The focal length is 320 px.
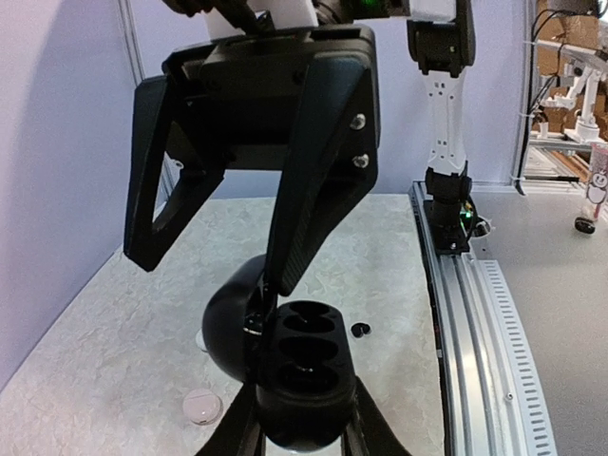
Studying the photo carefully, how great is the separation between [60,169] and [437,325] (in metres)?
0.783

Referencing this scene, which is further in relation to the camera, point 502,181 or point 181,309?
point 502,181

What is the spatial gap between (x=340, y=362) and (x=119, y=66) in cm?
93.5

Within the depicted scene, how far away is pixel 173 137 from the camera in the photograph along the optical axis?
132 mm

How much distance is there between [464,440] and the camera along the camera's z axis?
10.97 inches

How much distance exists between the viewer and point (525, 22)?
523mm

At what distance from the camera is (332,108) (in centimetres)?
9.5

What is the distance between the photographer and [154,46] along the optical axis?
29.13 inches

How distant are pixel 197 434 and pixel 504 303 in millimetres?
485

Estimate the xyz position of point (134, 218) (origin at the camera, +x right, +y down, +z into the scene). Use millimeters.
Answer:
(-59, -2, 105)

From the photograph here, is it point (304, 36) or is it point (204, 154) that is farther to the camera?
point (204, 154)

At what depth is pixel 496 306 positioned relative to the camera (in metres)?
0.434

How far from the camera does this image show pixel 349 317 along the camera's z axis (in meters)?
0.473

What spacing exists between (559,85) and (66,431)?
123.3 cm

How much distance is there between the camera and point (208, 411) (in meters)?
0.343

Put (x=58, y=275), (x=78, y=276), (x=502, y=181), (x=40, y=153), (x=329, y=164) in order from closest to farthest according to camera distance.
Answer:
(x=329, y=164)
(x=40, y=153)
(x=58, y=275)
(x=78, y=276)
(x=502, y=181)

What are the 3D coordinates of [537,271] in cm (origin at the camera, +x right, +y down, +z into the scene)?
(43.0, 8.6, 47.8)

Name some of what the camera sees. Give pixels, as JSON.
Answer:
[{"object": "open black charging case", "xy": [306, 365]}]
